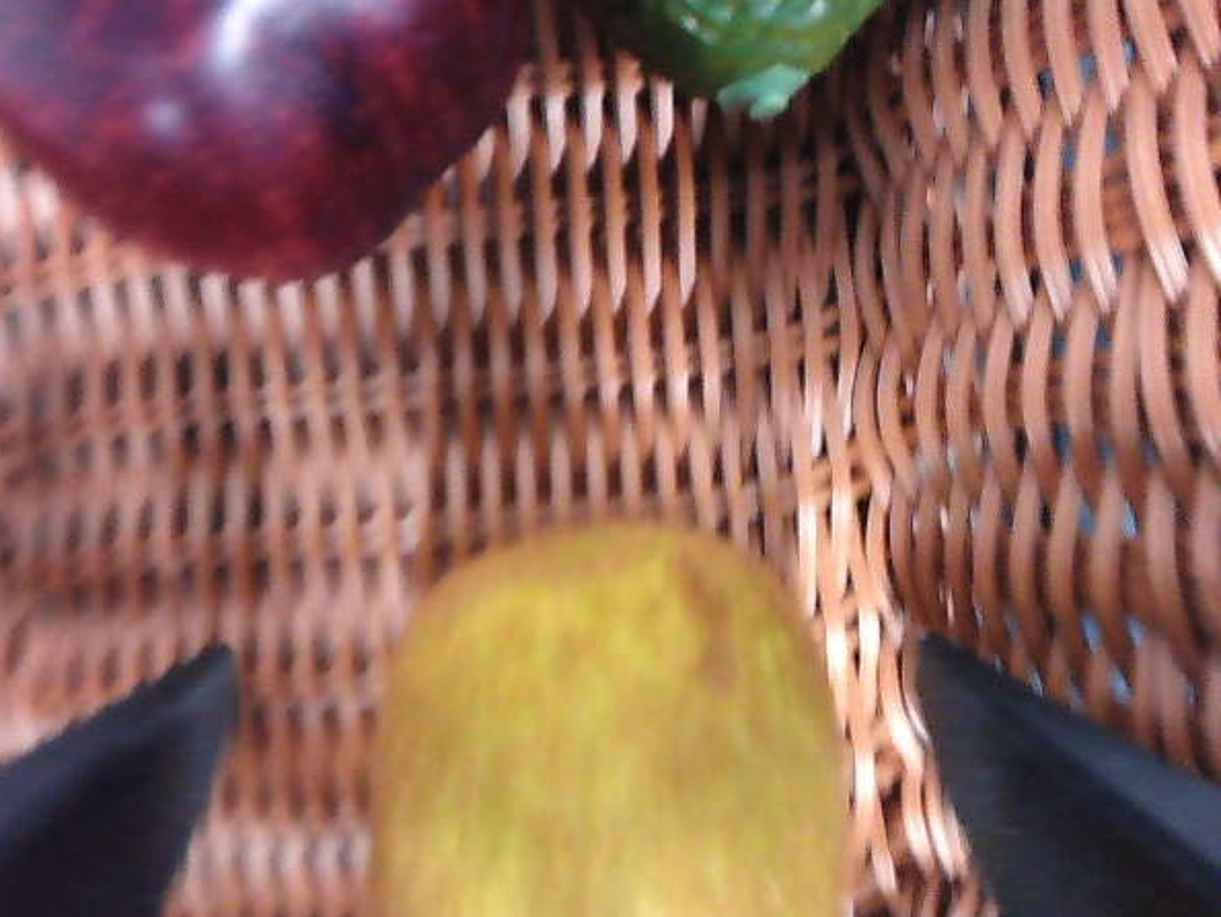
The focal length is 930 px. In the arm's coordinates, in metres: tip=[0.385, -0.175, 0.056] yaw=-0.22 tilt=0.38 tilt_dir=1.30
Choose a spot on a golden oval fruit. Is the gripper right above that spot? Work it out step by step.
Golden oval fruit: pixel (605, 737)
Spot straight below the gripper: (586, 665)
Error right in the picture ~ 0.001 m
Error up in the picture ~ -0.002 m
Picture right, in the arm's axes = (cos(yaw), sin(yaw)) = (cos(-0.22), sin(-0.22)) = (0.976, -0.218)
Picture up, in the arm's axes = (-sin(yaw), cos(yaw)) = (0.218, 0.976)
Move = error right * picture right + error up * picture up = 0.001 * (0.976, -0.218) + (-0.002) * (0.218, 0.976) = (0.001, -0.002) m
Goal = tip + move = (0.385, -0.175) + (0.001, -0.002) = (0.386, -0.177) m
Length of the move = sqrt(0.001**2 + (-0.002)**2) = 0.002 m
Lined up (within 0.02 m)? 0.002 < 0.02, so yes
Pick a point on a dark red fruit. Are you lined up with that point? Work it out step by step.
Dark red fruit: pixel (216, 93)
Spot straight below the gripper: (586, 665)
Error right in the picture ~ -0.034 m
Error up in the picture ~ 0.061 m
Picture right, in the arm's axes = (cos(yaw), sin(yaw)) = (cos(-0.22), sin(-0.22)) = (0.976, -0.218)
Picture up, in the arm's axes = (-sin(yaw), cos(yaw)) = (0.218, 0.976)
Move = error right * picture right + error up * picture up = -0.034 * (0.976, -0.218) + 0.061 * (0.218, 0.976) = (-0.020, 0.067) m
Goal = tip + move = (0.385, -0.175) + (-0.020, 0.067) = (0.365, -0.108) m
Length of the move = sqrt((-0.020)**2 + 0.067**2) = 0.070 m
Lined up (within 0.02 m)? 0.070 >= 0.02, so no
